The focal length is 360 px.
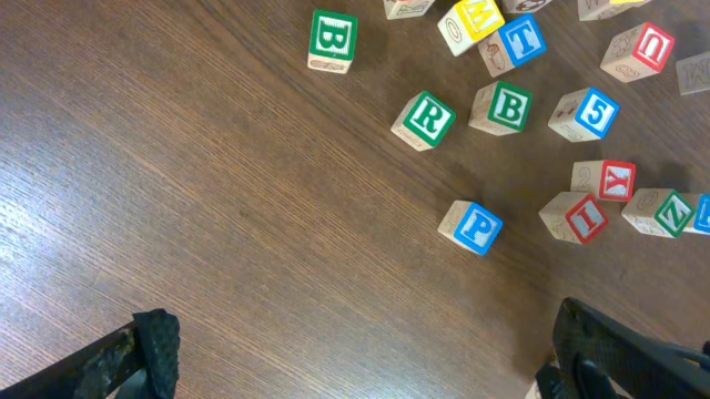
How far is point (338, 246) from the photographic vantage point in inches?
11.06

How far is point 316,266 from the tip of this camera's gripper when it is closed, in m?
0.19

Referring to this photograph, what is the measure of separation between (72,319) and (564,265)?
0.39 metres

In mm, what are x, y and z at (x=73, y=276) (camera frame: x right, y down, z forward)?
(-199, 54, 252)

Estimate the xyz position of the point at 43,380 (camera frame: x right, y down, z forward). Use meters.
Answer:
(-0.053, 0.030, 0.060)

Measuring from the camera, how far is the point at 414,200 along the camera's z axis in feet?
0.95

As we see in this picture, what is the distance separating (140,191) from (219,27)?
0.13m

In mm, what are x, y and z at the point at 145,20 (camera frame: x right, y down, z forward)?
(-147, -127, 251)

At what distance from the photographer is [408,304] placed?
292 mm

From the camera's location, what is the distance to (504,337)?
1.008ft

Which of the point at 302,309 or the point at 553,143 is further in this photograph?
the point at 553,143

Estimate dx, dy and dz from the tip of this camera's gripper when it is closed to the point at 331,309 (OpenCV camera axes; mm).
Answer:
(-18, 52, 188)

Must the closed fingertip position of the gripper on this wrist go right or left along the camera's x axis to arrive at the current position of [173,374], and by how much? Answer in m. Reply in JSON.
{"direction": "left", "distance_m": 0.043}

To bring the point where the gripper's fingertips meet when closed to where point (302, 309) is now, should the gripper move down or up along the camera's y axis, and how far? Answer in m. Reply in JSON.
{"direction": "down", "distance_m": 0.051}

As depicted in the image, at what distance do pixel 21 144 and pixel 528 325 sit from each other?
1.346 ft

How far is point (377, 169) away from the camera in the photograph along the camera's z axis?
0.28 meters

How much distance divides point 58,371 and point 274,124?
223mm

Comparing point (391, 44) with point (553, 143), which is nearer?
point (391, 44)

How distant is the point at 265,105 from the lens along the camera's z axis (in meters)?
0.27

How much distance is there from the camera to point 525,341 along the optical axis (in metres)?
0.31

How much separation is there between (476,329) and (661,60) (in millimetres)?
261

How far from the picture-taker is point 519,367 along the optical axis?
311 millimetres

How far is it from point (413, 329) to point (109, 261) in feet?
0.77

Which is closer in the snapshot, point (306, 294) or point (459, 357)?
point (306, 294)

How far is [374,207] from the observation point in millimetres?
284
